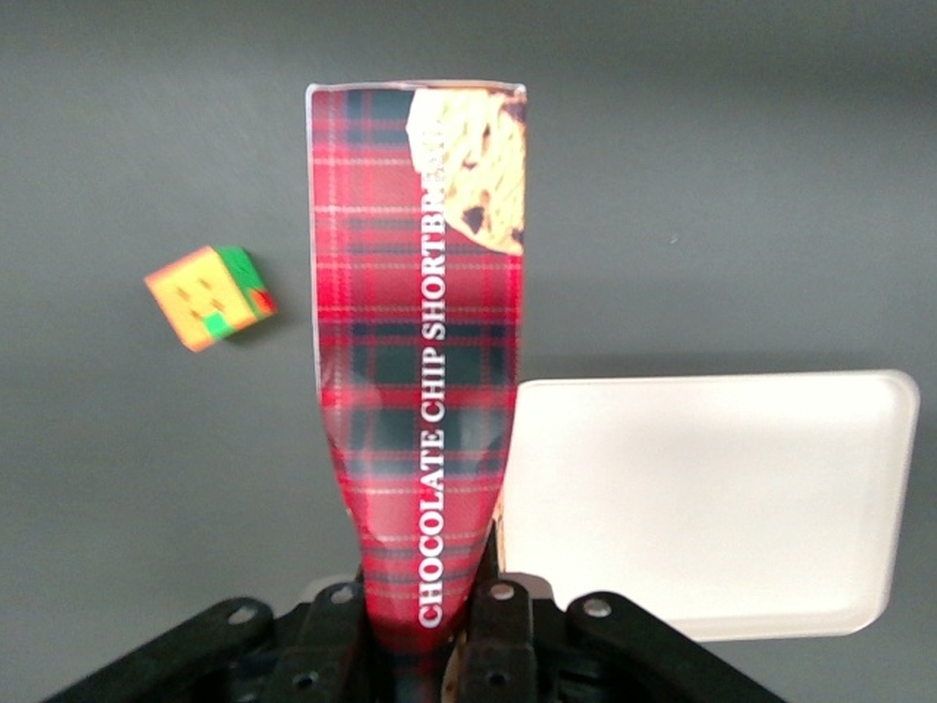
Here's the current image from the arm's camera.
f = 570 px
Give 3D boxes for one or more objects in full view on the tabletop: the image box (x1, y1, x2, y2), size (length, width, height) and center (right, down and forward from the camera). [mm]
yellow puzzle cube: [145, 246, 275, 352]; [69, 64, 52]; [-195, -45, 447] mm

